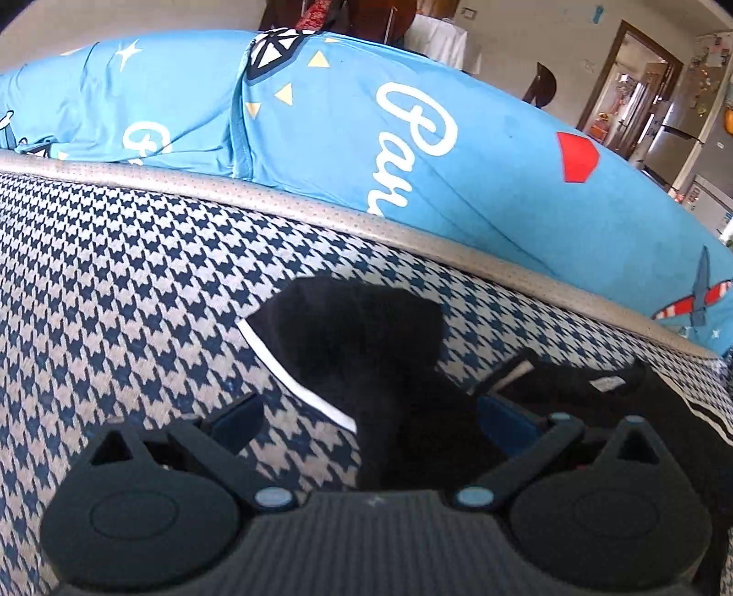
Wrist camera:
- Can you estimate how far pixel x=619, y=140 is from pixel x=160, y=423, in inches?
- It's about 185.2 inches.
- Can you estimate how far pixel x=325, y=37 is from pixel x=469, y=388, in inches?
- It's about 13.7 inches.
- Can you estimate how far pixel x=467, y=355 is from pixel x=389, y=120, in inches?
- It's about 8.6 inches.
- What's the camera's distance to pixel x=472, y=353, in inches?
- Pixel x=472, y=353 sits about 9.8 inches away.
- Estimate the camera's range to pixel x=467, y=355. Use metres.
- Roughly 0.246 metres.
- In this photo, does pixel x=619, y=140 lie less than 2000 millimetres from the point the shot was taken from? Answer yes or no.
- No.
